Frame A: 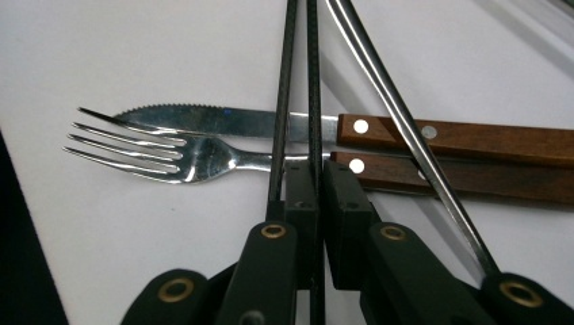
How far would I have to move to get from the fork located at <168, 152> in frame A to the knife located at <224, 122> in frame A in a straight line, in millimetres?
28 millimeters

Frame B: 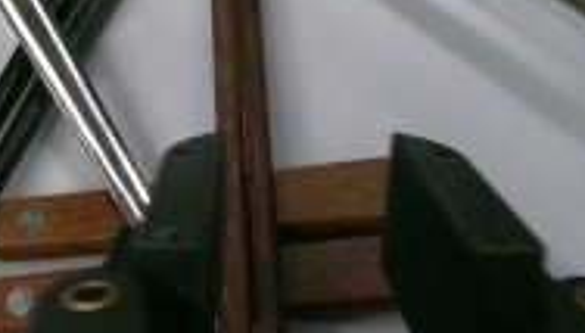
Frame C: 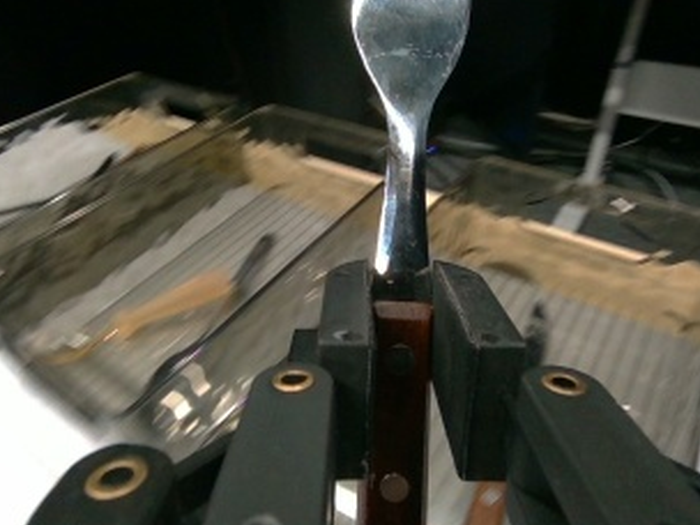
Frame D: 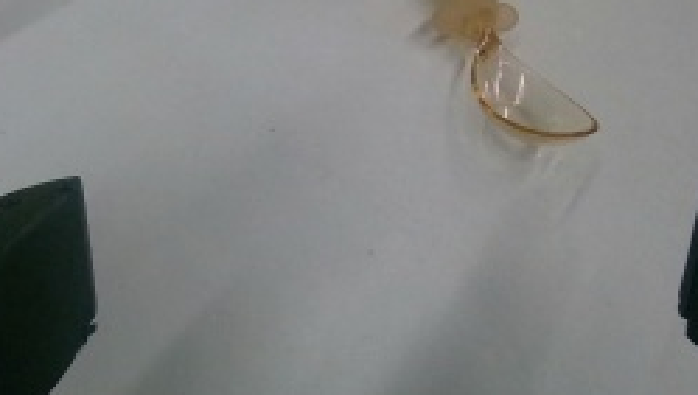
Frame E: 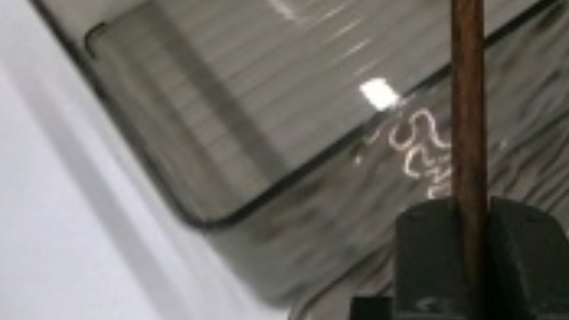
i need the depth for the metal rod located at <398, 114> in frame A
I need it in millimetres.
121 millimeters

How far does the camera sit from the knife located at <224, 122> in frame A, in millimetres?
132 millimeters

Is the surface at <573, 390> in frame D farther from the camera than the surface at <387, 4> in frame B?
nope

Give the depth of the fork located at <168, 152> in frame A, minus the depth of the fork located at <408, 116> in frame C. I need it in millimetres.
30 millimeters

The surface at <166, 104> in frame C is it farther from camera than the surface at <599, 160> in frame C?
nope

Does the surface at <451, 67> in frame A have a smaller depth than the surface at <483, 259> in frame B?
nope

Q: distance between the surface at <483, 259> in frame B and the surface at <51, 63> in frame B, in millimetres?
118 millimeters

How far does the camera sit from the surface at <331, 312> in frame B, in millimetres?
145 millimeters

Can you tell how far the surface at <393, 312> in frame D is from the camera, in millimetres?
135 millimeters

